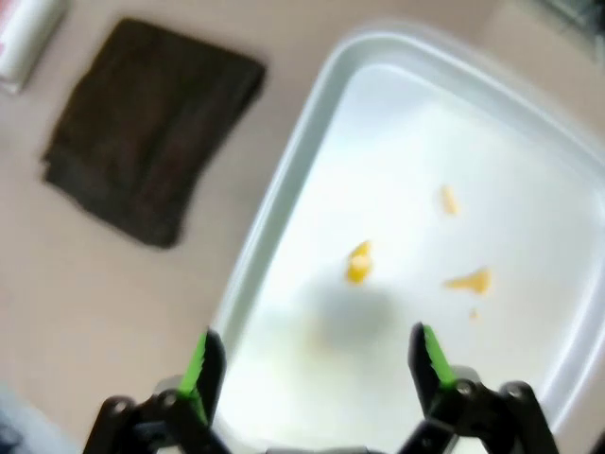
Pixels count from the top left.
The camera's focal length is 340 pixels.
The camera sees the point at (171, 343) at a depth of 25.0 cm.
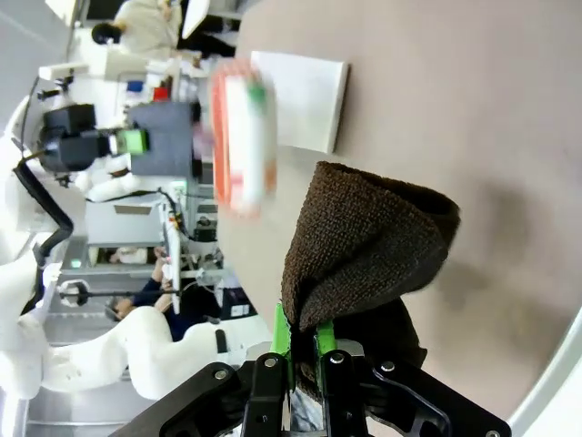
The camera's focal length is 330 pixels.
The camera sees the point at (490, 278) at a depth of 20.4 cm.
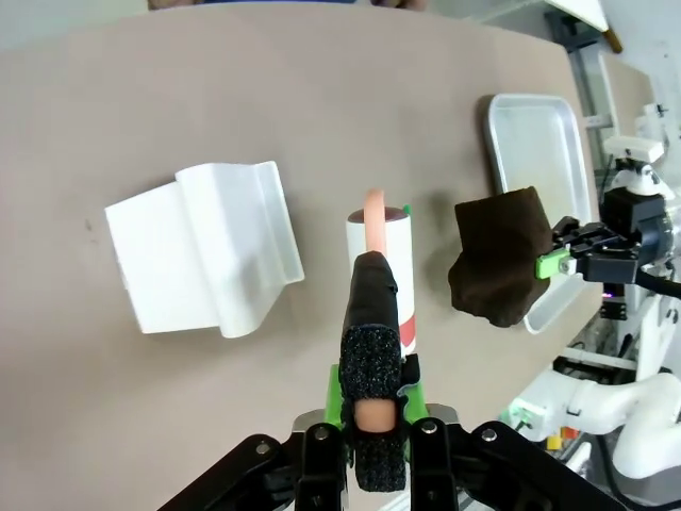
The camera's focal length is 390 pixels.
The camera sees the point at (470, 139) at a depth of 47.3 cm.
